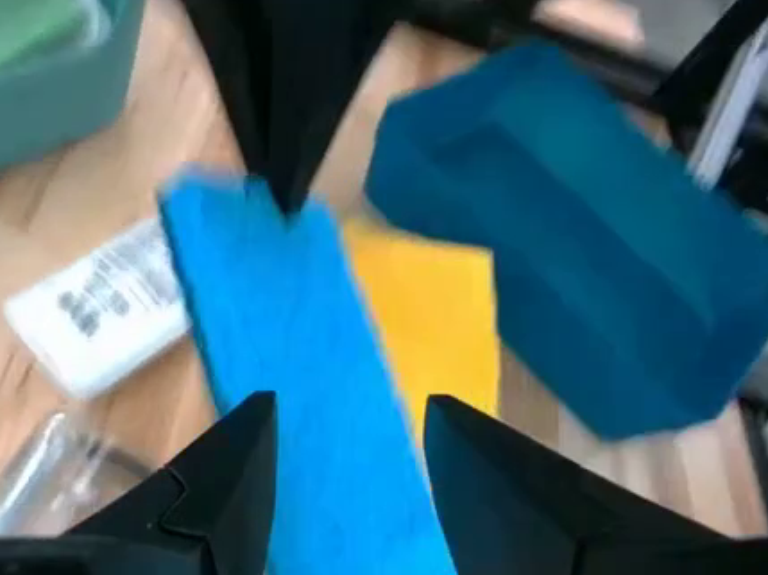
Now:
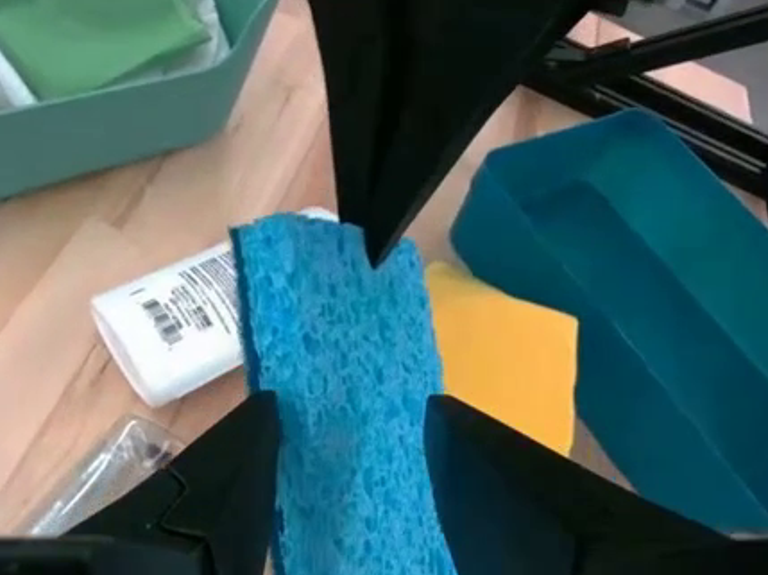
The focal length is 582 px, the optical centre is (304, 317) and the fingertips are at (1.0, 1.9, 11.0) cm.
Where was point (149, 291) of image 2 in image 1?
[63, 283]
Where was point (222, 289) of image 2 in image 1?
[138, 269]
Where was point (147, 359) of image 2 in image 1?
[68, 353]
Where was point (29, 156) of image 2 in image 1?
out of view
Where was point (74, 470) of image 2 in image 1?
[4, 474]
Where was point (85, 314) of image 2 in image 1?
out of view
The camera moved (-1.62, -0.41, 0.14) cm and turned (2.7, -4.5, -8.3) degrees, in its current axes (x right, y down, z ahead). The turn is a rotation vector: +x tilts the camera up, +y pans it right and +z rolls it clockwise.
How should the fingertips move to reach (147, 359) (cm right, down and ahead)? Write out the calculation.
Same point in image 1: (68, 353)
Lens distortion: small
Corrected for the turn = (68, 353) rotated by (-2.7, 4.5, 8.3) degrees = (114, 349)
Disparity in x = 114 - 147 = -33 px
Pixels from centre = 114 - 304 = -190 px
Depth = (focal length * move right - pixels from centre * move ahead) / disparity = (582 * (-1.62) - (-190) * 0.14) / (-33) = (-942.84 - (-26.6)) / (-33) = -916.24 / (-33) = 27.8 cm
Right of the camera = (x - centre x) * depth / focal length = (147 - 304) * 27.8 / 582 = -7.5 cm
Down from the camera = (y - centre y) * depth / focal length = (359 - 317) * 27.8 / 582 = 2.0 cm
From the fingertips = (right, down, depth) - fingertips = (-7.5, 2.0, 27.8) - (1.0, 1.9, 11.0) = (-8.5, 0.1, 16.8) cm
Would the fingertips close on that exact spot? no
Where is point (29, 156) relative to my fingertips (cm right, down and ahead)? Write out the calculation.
Same point in image 1: out of view, so can't triangulate
Depth by eye: about 30.2 cm
Right of the camera = (x - centre x) * depth / focal length = (29 - 304) * 30.2 / 582 = -14.3 cm
Down from the camera = (y - centre y) * depth / focal length = (156 - 317) * 30.2 / 582 = -8.4 cm
From the fingertips = (right, down, depth) - fingertips = (-14.3, -8.4, 30.2) - (1.0, 1.9, 11.0) = (-15.3, -10.3, 19.2) cm
Would the fingertips close on that exact spot? no
